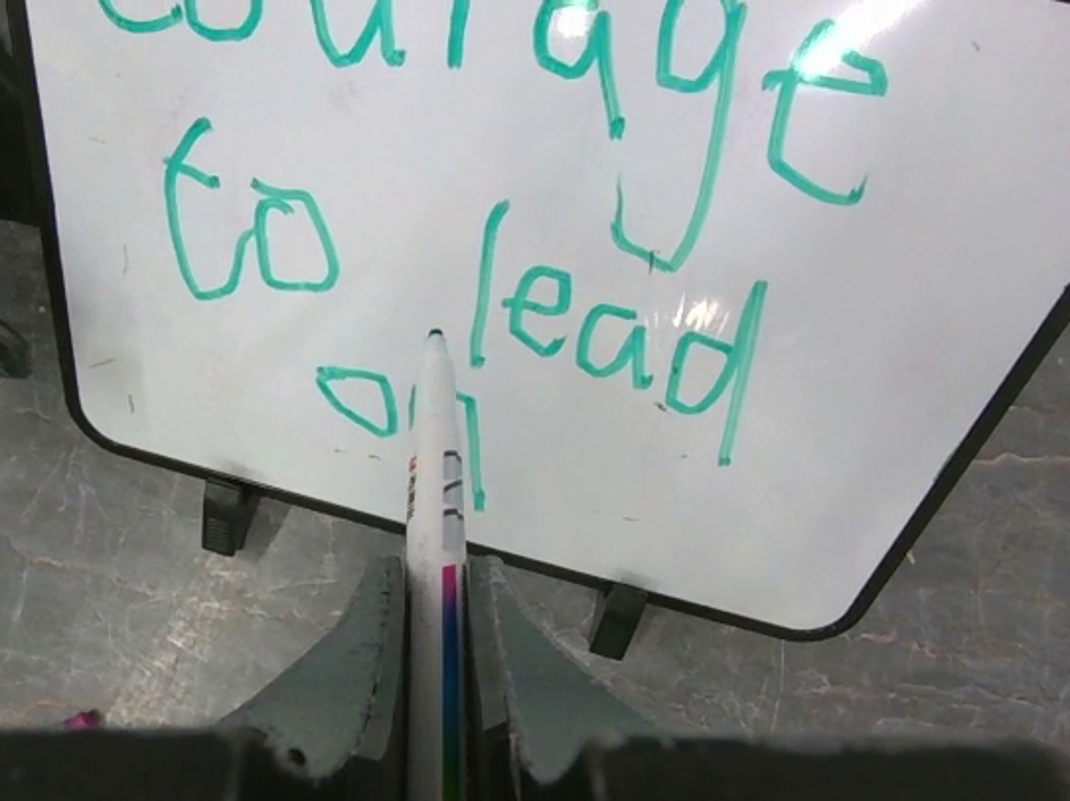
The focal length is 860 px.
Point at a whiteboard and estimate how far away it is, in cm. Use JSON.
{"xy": [737, 218], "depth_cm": 22.4}
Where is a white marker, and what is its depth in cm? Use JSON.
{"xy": [435, 531], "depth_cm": 14.3}
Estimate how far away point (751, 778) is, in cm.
3.3
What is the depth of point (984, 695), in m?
0.33
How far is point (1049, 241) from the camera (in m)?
0.21
